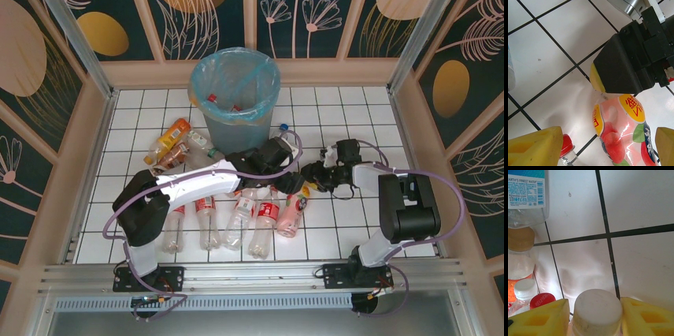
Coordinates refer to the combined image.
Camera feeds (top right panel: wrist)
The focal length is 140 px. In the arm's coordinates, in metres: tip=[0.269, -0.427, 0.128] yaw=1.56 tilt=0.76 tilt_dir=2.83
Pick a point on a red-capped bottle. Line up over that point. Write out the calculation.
Red-capped bottle: pixel (566, 147)
Going straight down, the gripper lands at: (587, 125)
Offset right in the image ≈ -0.028 m
Offset up in the image ≈ -0.021 m
Image right, in the arm's axes = (cos(yaw), sin(yaw)) = (cos(1.56), sin(1.56)) = (0.011, 1.000)
Image up, in the arm's axes = (-sin(yaw), cos(yaw)) = (-1.000, 0.011)
Move = offset right * image right + offset up * image up = -0.028 * (0.011, 1.000) + (-0.021) * (-1.000, 0.011) = (0.021, -0.028) m
New position = tip + move = (0.269, -0.427) + (0.021, -0.028) = (0.290, -0.455) m
Distance to move = sqrt(0.021^2 + (-0.028)^2) = 0.035 m
Lined up before the move (within 0.02 m)? 0.035 >= 0.02, so no
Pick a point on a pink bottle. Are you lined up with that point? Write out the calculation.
Pink bottle: pixel (621, 135)
Going straight down, the gripper lands at: (587, 125)
Offset right in the image ≈ 0.030 m
Offset up in the image ≈ -0.008 m
Image right, in the arm's axes = (cos(yaw), sin(yaw)) = (cos(1.56), sin(1.56)) = (0.011, 1.000)
Image up, in the arm's axes = (-sin(yaw), cos(yaw)) = (-1.000, 0.011)
Move = offset right * image right + offset up * image up = 0.030 * (0.011, 1.000) + (-0.008) * (-1.000, 0.011) = (0.008, 0.030) m
New position = tip + move = (0.269, -0.427) + (0.008, 0.030) = (0.277, -0.397) m
Distance to move = sqrt(0.008^2 + 0.030^2) = 0.031 m
Lined up (within 0.02 m)? 0.031 >= 0.02, so no
